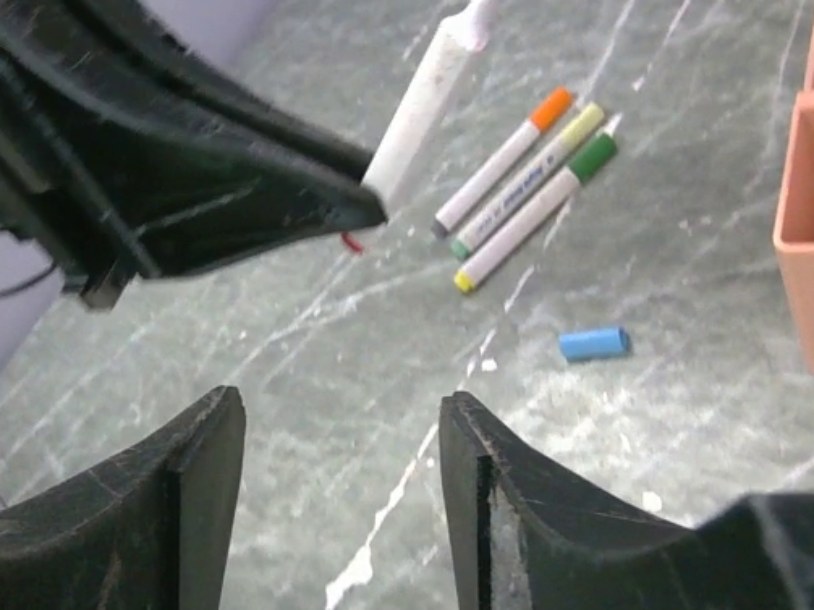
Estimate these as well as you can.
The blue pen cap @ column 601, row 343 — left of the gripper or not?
no
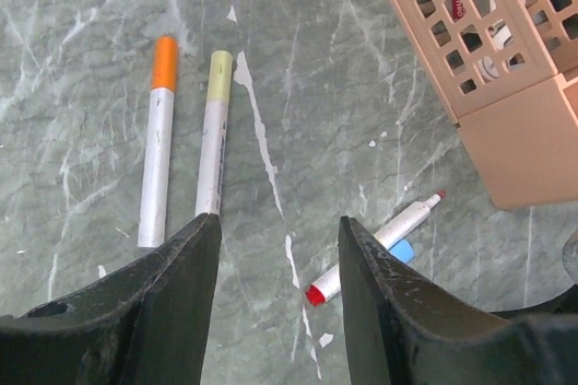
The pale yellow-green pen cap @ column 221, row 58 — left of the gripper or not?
yes
